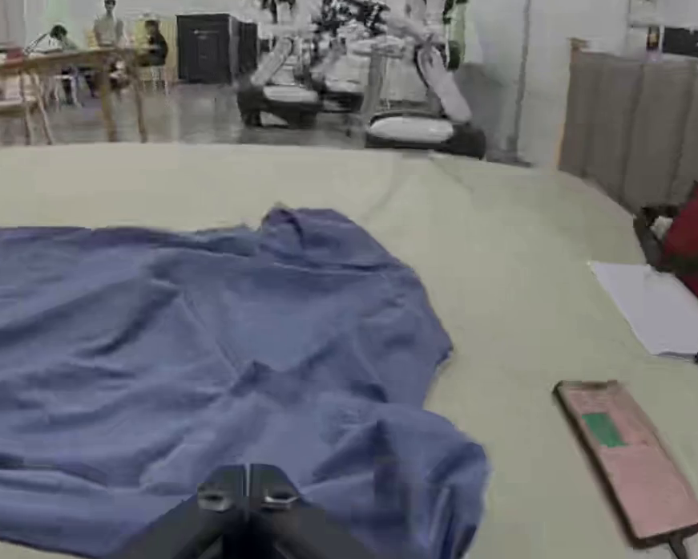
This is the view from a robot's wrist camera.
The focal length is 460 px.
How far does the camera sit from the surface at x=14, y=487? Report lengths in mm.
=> 202
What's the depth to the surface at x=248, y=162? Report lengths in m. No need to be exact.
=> 0.95
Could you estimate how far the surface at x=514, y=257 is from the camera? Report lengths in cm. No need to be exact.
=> 61
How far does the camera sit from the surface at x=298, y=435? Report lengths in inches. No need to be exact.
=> 11
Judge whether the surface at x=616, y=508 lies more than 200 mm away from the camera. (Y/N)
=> Y.
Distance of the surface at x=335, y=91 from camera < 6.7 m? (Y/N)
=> Y.
